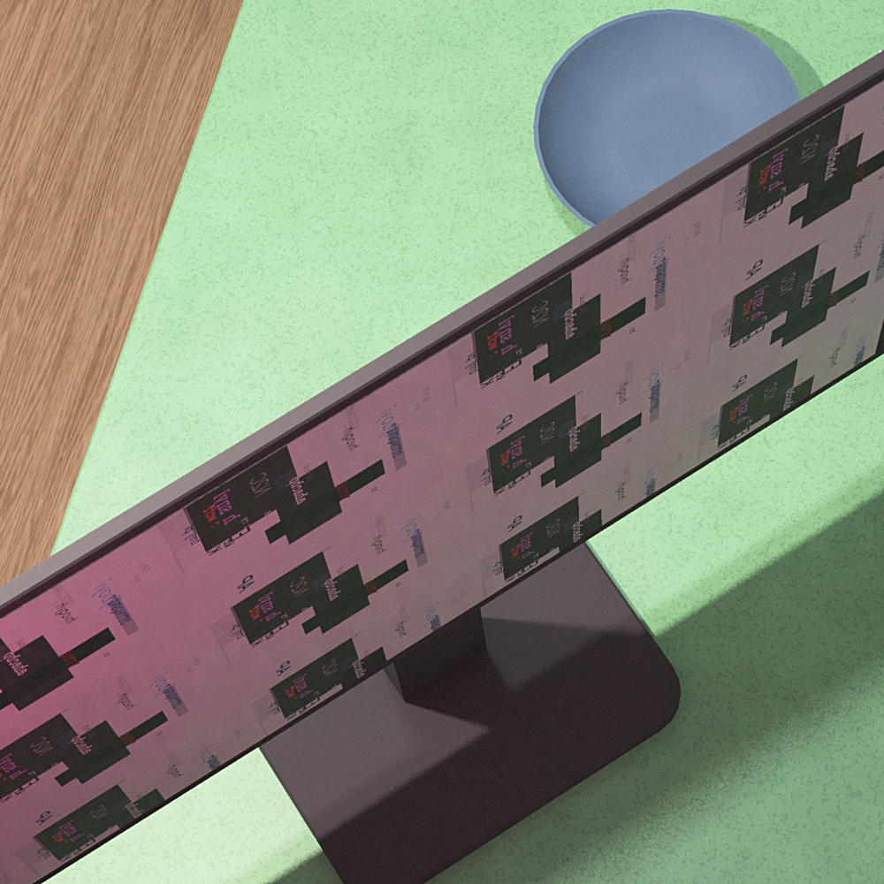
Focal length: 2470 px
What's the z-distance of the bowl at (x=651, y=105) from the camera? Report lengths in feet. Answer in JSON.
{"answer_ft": 5.0}
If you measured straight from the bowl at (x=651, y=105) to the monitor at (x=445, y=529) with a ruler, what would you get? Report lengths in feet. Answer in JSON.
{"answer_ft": 1.5}
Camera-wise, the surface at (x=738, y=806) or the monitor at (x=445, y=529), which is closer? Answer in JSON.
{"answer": "monitor at (x=445, y=529)"}
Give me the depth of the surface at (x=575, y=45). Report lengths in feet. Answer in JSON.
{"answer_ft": 5.0}
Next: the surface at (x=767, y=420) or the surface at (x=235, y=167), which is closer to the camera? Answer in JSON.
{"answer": "surface at (x=767, y=420)"}
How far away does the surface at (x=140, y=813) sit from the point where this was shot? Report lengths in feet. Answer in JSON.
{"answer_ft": 4.1}
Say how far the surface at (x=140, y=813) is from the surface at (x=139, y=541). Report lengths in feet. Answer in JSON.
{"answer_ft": 1.1}
